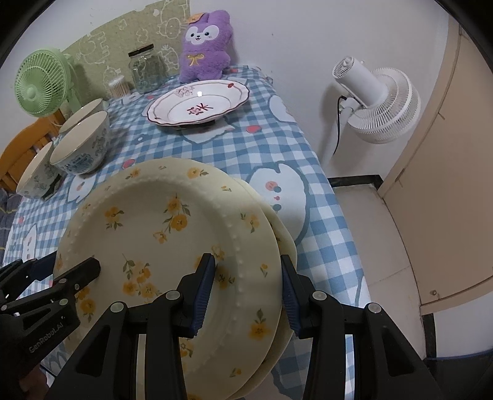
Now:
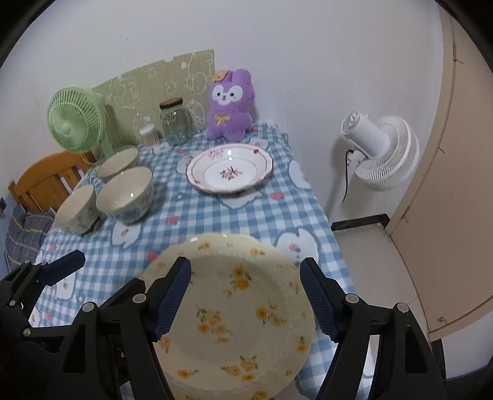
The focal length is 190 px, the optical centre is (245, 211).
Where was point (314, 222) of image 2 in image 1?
[300, 157]
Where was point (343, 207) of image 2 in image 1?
[333, 164]
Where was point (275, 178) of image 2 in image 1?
[252, 112]
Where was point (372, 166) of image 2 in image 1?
[368, 115]
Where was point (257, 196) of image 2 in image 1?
[229, 129]
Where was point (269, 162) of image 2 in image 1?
[244, 93]
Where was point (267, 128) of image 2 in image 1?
[248, 69]
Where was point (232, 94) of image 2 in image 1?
[207, 34]
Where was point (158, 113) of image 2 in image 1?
[128, 63]
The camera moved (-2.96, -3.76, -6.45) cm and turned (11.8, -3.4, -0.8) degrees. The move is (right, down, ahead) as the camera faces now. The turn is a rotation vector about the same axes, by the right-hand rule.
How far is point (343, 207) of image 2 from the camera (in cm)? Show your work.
In image 1: (333, 164)
Lens distortion: too large to triangulate
Estimated depth ≈ 100.2 cm
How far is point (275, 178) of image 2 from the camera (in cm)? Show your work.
In image 1: (252, 112)
Lens distortion: too large to triangulate
Estimated depth ≈ 38.5 cm
